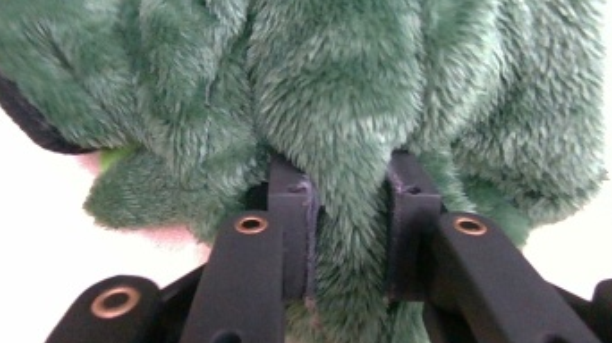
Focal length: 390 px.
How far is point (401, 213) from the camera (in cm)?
7.7
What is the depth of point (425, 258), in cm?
7.6
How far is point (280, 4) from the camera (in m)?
0.086
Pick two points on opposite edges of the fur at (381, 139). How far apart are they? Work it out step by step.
Actual size ≈ 13.3 cm
Endpoints: (34, 139), (602, 139)
Size in pixels = 602 - 34 = 568 px
